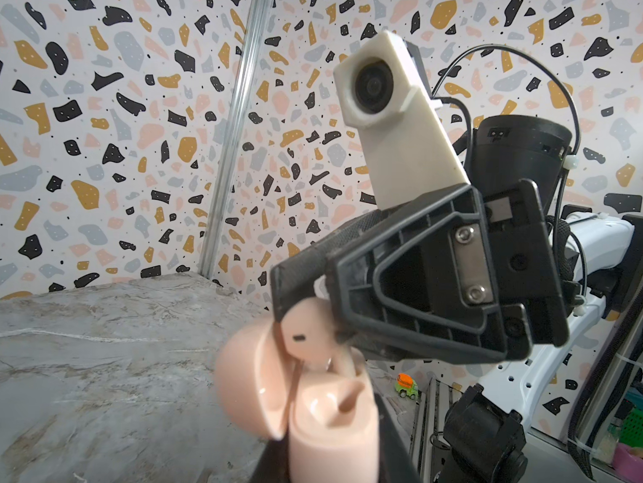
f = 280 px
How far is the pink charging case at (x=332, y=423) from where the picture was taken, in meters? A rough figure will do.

0.06 m

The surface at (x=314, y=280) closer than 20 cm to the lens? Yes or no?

Yes

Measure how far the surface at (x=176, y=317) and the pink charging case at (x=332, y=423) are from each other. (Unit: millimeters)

641 mm

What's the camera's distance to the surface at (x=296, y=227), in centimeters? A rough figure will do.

83 cm

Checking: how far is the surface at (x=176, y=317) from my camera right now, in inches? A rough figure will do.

24 in

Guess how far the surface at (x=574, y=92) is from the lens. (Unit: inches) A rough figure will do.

22 in

